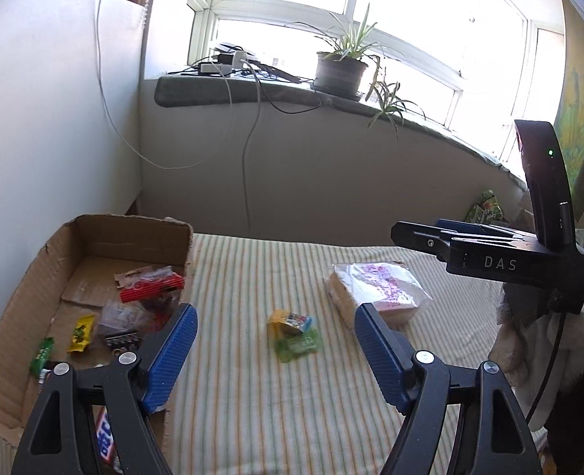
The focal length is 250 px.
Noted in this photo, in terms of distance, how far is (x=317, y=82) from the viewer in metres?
0.590

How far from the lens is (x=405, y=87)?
1.235 metres

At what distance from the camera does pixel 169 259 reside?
275mm

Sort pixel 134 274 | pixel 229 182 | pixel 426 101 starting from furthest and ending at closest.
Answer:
pixel 426 101, pixel 229 182, pixel 134 274

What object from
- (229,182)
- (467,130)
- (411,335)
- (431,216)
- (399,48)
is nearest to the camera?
(411,335)

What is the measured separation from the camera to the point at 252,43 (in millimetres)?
1018

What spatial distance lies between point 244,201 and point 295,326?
0.509 meters

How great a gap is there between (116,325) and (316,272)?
24.5 cm

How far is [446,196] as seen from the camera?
0.797m

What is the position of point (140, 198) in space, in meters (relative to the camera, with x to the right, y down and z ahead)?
(-0.446, -0.117, 0.645)

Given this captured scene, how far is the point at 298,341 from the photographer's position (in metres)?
0.239

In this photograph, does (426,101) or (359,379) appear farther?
(426,101)

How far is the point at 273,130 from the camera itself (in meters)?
0.582

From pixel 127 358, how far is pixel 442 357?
32.6 cm

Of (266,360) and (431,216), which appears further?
(431,216)

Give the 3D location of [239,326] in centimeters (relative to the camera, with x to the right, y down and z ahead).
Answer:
(-5.3, 9.1, 24.3)

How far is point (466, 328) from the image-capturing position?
0.290m

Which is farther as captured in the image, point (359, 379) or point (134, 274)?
point (134, 274)

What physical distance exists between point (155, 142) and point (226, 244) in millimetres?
432

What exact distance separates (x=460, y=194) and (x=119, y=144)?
1.096 m

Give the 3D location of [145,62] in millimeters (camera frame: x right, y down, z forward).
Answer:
(-349, -431, 427)

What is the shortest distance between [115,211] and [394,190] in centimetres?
78.5

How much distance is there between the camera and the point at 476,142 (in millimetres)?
1457
